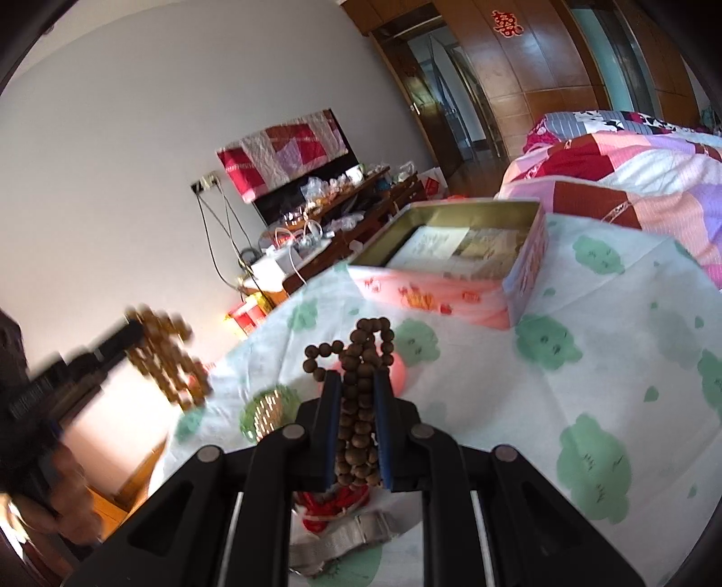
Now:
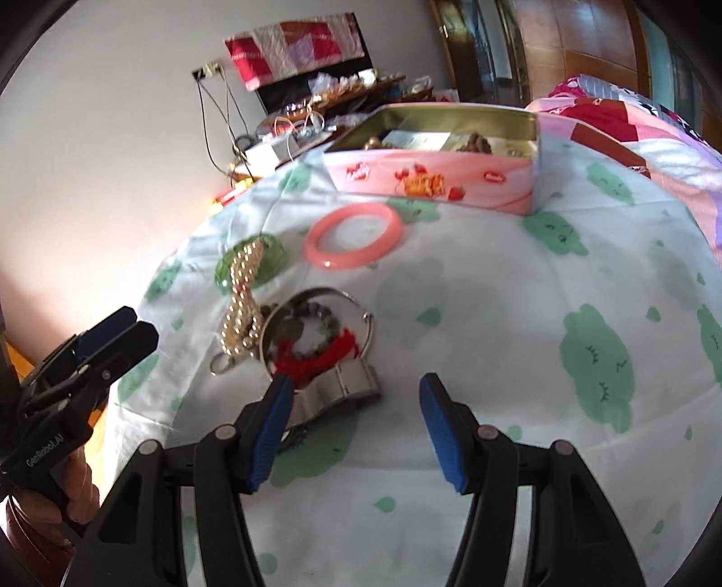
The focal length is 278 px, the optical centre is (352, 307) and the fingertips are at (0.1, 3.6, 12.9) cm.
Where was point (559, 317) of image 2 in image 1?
[556, 436]
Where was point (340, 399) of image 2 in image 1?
[360, 543]
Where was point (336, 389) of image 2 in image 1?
[357, 535]
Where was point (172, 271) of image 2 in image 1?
[198, 413]
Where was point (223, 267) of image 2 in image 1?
[246, 418]
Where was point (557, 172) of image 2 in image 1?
[547, 263]
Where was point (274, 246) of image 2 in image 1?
[291, 400]
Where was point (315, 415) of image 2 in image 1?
[343, 552]
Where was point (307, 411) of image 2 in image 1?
[336, 549]
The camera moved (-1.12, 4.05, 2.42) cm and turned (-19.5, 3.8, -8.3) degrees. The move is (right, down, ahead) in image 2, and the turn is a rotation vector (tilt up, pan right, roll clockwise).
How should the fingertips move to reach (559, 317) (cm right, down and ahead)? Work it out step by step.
Match in image 1: (556, 436)
Lens distortion: large, but it has little effect on this depth
Corrected for the turn = (556, 436) rotated by (19.5, -3.8, 8.3) degrees = (499, 353)
Shift in x = 499 - 559 = -60 px
Pixels from centre = 499 - 352 = 147 px
Depth = (focal length * move right - pixels from centre * move ahead) / shift = (278 * (-1.12) - 147 * 2.42) / (-60) = (-311.36 - 355.74) / (-60) = -667.1 / (-60) = 11.1 cm
Right of the camera ≈ 10.5 cm
Down from the camera ≈ 0.5 cm
Offset = (right, down, depth) - fingertips = (10.5, 0.5, 11.1) - (0.1, 3.6, 12.9) = (10.4, -3.1, -1.8) cm
Between the fingers? no
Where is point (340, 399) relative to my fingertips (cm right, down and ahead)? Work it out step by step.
Match in image 1: (360, 543)
Lens distortion: too large to triangulate
Depth ≈ 11.9 cm
Right of the camera ≈ -0.5 cm
Down from the camera ≈ 4.1 cm
Offset = (right, down, depth) - fingertips = (-0.5, 4.1, 11.9) - (0.1, 3.6, 12.9) = (-0.6, 0.5, -1.0) cm
Between the fingers? yes
